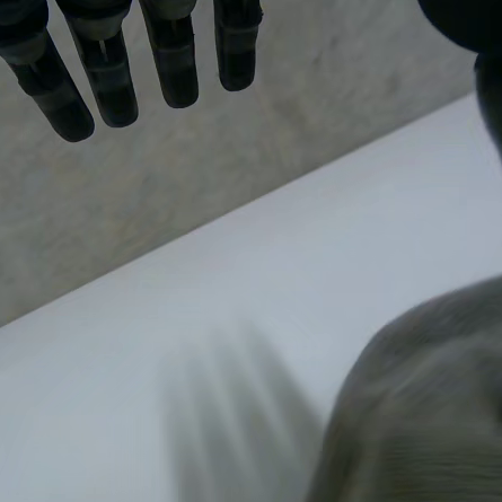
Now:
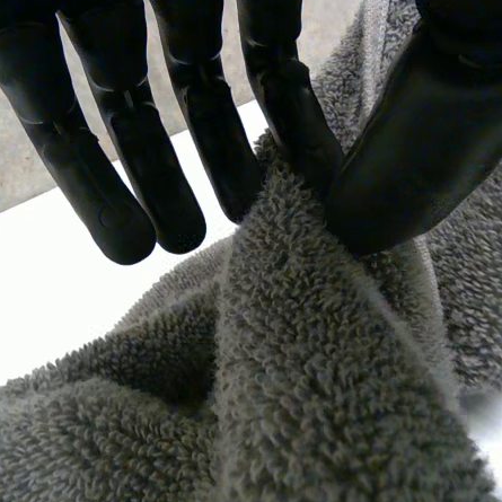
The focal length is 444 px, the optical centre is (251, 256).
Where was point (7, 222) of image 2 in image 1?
[181, 254]
